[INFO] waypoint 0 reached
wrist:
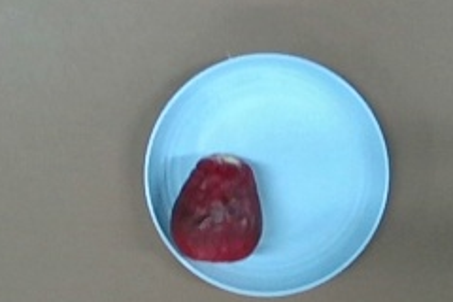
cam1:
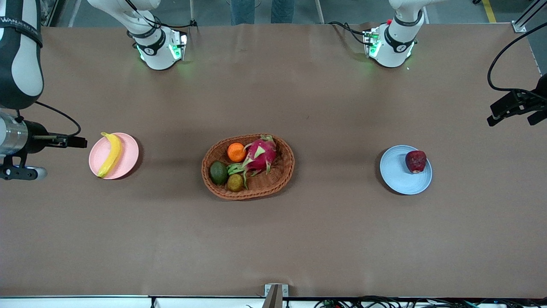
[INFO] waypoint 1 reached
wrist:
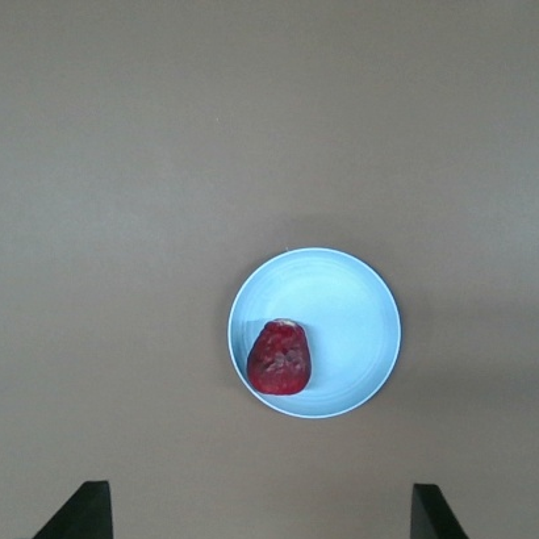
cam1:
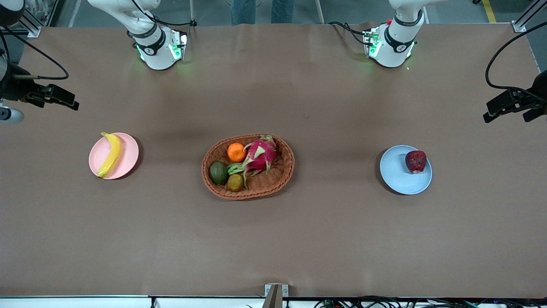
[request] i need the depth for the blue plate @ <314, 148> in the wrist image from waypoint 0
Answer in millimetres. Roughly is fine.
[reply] 610
